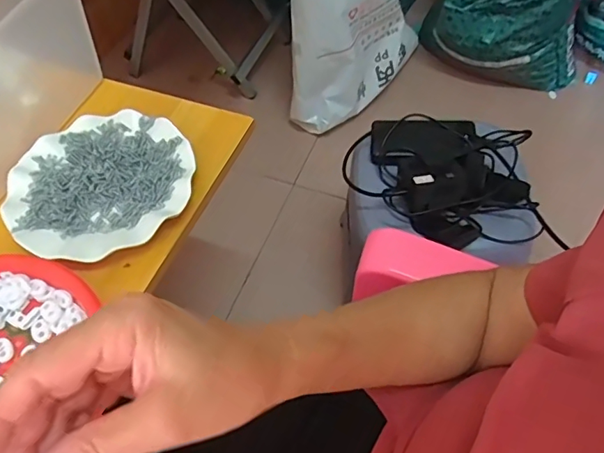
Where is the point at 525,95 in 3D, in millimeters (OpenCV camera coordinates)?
(518, -304, 1149)

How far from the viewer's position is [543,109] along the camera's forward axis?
45.92 inches

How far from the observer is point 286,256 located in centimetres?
101.4

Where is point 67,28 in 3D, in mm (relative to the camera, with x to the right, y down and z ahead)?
(-243, -205, 524)

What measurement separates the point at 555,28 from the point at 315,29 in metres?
0.498

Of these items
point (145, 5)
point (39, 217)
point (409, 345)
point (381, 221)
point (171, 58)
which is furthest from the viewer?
point (171, 58)

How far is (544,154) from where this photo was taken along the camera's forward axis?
1.213 metres

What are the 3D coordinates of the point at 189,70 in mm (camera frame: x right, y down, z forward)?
(-280, -386, 1251)

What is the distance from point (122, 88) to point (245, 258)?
48.0cm

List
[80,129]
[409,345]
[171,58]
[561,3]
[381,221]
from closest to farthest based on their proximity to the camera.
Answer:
[409,345] < [80,129] < [381,221] < [561,3] < [171,58]

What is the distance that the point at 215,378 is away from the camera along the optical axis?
228mm

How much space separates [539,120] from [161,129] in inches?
38.25

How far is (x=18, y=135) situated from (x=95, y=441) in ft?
1.328

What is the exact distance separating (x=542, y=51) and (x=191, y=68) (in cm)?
80.5

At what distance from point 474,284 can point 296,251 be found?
0.668 m

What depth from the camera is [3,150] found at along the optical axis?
0.500 m

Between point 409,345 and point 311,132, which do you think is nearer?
point 409,345

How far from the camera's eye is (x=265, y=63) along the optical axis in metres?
1.273

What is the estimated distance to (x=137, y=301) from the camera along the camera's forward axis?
22.6 cm

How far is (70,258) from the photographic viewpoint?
0.452 metres

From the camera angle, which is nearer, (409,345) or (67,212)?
(409,345)

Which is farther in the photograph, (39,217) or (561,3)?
(561,3)

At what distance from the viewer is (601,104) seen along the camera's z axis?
43.76 inches
